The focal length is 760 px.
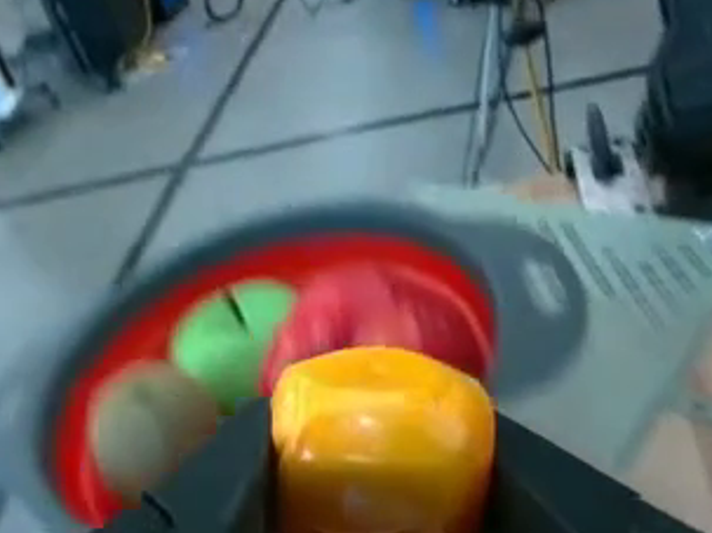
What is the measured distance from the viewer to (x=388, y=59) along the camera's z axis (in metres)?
3.402

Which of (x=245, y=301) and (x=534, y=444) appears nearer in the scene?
(x=534, y=444)

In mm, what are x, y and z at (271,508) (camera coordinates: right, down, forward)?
(-10, 29, 88)

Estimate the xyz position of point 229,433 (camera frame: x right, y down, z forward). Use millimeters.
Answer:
(-16, 20, 91)

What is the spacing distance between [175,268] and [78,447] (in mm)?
102

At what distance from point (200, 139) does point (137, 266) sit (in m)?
0.891

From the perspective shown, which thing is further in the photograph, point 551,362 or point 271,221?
point 271,221

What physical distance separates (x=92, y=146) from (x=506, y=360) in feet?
11.680

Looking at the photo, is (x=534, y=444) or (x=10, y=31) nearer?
(x=534, y=444)

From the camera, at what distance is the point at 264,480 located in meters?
0.082

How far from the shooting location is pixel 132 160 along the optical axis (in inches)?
128.08

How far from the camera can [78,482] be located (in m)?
0.279

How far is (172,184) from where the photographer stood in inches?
116.69

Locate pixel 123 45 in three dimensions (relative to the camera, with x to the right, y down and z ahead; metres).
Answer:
(-1.312, -1.237, 4.227)

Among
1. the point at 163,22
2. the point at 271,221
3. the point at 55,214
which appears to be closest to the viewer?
the point at 271,221

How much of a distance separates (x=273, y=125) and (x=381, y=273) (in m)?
2.978

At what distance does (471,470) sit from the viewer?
90mm

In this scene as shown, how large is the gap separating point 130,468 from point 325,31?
3896 millimetres

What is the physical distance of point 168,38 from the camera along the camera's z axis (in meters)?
4.586

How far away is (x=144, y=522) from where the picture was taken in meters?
0.067

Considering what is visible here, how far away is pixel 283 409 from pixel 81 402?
0.258 meters

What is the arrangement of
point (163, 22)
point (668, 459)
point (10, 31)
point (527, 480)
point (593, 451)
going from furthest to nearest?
1. point (163, 22)
2. point (10, 31)
3. point (668, 459)
4. point (593, 451)
5. point (527, 480)

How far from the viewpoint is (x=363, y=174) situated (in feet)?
8.686
